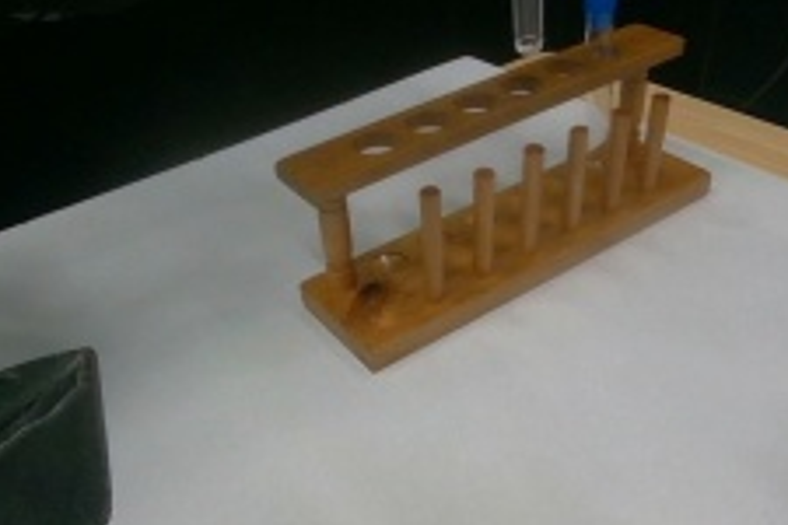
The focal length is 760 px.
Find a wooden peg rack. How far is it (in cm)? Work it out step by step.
Location: (390, 295)
Edge pixels: (328, 264), (663, 130)
Span in the image = sqrt((663 - 328)^2 + (264 - 130)^2) = 361 px
Real span ≈ 19.2 cm
Distance = focal length * real span / span in the image = 760 * 19.2 / 361 = 40.4 cm
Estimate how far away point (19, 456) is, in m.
0.07
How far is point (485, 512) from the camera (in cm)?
29.3
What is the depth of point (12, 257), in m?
0.46
